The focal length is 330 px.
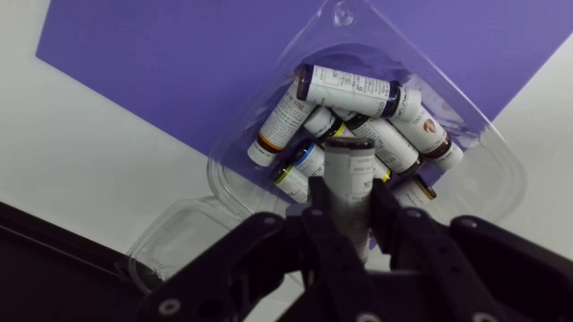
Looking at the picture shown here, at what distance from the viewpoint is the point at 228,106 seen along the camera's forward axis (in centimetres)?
26.2

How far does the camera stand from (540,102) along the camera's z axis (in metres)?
0.250

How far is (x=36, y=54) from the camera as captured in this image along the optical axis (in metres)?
0.255

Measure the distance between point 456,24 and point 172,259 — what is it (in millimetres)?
319

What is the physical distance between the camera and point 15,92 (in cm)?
26.9

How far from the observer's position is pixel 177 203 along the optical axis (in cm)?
30.1

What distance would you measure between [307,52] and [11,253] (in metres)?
0.332

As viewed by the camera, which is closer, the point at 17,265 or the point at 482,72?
the point at 482,72

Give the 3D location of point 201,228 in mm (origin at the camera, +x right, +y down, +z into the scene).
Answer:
(-83, 62, 311)

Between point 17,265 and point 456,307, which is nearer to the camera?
point 456,307

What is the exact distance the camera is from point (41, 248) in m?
0.321

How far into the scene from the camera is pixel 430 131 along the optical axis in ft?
0.766

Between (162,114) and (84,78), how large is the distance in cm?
6.5

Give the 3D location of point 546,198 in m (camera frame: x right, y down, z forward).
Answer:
(0.221, 0.031, 0.281)

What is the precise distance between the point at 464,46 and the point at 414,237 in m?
0.190

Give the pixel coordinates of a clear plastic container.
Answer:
(503,179)

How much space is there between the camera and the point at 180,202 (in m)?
0.301

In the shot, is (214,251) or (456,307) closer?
(456,307)
